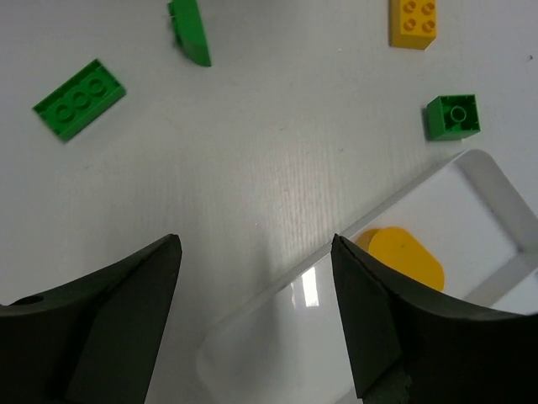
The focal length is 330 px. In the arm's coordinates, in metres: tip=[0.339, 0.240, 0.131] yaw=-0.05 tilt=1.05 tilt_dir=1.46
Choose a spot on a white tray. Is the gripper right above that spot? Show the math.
White tray: pixel (277, 353)
Going straight down, the gripper lands at: (246, 250)
Gap right in the image ≈ 0.025 m
Gap up in the image ≈ -0.078 m
Image right, in the arm's axes = (cos(yaw), sin(yaw)) = (cos(-0.05), sin(-0.05)) = (0.999, -0.050)
Image up, in the arm's axes = (-sin(yaw), cos(yaw)) = (0.050, 0.999)
Move = gap right * image right + gap up * image up = 0.025 * (0.999, -0.050) + (-0.078) * (0.050, 0.999) = (0.021, -0.079) m
Goal = tip + move = (0.339, 0.240) + (0.021, -0.079) = (0.360, 0.161) m
Length of the move = sqrt(0.021^2 + (-0.079)^2) = 0.082 m
Lined up (within 0.02 m)? 0.082 >= 0.02, so no
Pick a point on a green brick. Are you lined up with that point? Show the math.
Green brick: pixel (92, 90)
Going straight down, the gripper lands at: (246, 250)
Gap right in the image ≈ -0.125 m
Gap up in the image ≈ 0.124 m
Image right, in the arm's axes = (cos(yaw), sin(yaw)) = (cos(-0.05), sin(-0.05)) = (0.999, -0.050)
Image up, in the arm's axes = (-sin(yaw), cos(yaw)) = (0.050, 0.999)
Move = gap right * image right + gap up * image up = -0.125 * (0.999, -0.050) + 0.124 * (0.050, 0.999) = (-0.119, 0.130) m
Goal = tip + move = (0.339, 0.240) + (-0.119, 0.130) = (0.220, 0.370) m
Length of the move = sqrt((-0.119)^2 + 0.130^2) = 0.176 m
Lined up (within 0.02 m)? 0.176 >= 0.02, so no
